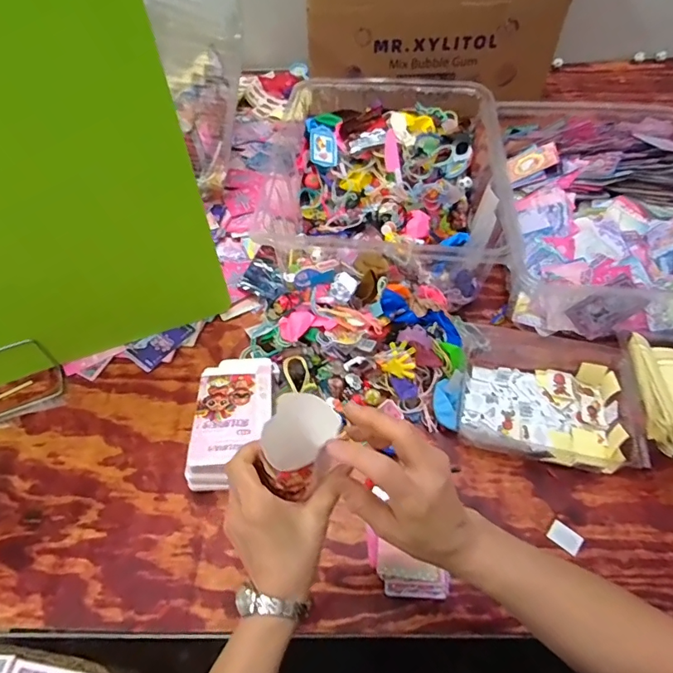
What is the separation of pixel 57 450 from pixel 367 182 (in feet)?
1.980

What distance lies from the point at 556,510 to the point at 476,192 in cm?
46.7

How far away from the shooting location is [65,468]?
56.9cm

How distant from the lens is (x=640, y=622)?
0.357 meters

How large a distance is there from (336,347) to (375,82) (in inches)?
21.12

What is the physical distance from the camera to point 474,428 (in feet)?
1.845

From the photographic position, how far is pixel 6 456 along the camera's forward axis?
0.579m

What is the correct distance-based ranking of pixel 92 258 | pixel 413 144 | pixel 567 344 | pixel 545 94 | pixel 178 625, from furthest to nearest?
pixel 545 94, pixel 92 258, pixel 413 144, pixel 567 344, pixel 178 625

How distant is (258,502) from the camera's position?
0.359 m

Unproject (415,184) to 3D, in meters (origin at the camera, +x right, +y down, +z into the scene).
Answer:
(0.126, -0.244, 0.758)

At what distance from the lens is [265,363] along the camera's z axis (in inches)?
23.52

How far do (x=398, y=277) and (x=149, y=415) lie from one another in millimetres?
389

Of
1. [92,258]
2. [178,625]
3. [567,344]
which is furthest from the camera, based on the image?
[92,258]

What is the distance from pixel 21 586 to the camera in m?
0.495

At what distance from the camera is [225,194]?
84.0 cm

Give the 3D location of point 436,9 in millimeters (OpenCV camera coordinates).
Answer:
(184, -605, 879)

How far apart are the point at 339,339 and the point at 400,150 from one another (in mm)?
357

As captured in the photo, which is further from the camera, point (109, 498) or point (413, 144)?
point (413, 144)

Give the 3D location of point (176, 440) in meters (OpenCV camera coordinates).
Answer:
(-0.207, 0.134, 0.594)

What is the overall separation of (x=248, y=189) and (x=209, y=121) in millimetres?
131

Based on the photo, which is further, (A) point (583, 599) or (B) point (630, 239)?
(B) point (630, 239)

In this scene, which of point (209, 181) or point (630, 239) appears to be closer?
point (630, 239)

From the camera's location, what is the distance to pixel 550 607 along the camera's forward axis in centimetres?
36.4
